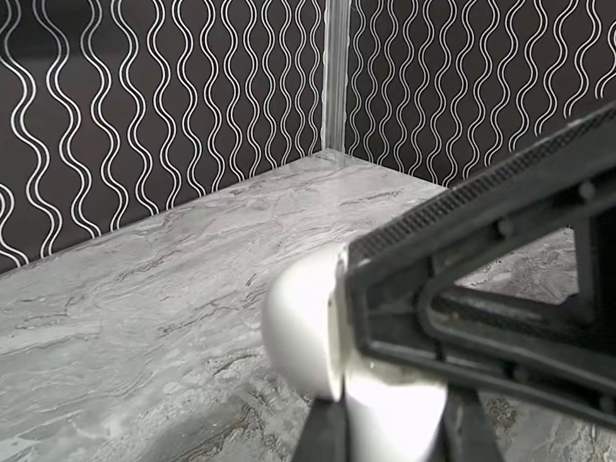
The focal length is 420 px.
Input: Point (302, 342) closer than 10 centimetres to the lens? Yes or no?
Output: yes
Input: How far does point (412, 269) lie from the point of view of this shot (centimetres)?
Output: about 7.9 centimetres
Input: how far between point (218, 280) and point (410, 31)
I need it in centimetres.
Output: about 54.4 centimetres
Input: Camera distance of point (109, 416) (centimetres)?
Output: about 40.9 centimetres
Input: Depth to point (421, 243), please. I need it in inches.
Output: about 3.0 inches
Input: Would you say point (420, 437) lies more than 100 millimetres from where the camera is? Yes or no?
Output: no
